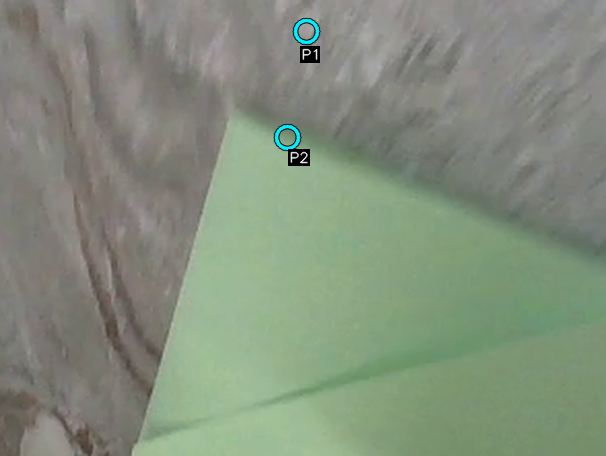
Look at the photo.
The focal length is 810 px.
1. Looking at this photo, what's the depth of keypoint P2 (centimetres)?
12.9 centimetres.
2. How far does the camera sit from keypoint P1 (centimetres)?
12.6 centimetres.
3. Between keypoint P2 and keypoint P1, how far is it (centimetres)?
1.6 centimetres.
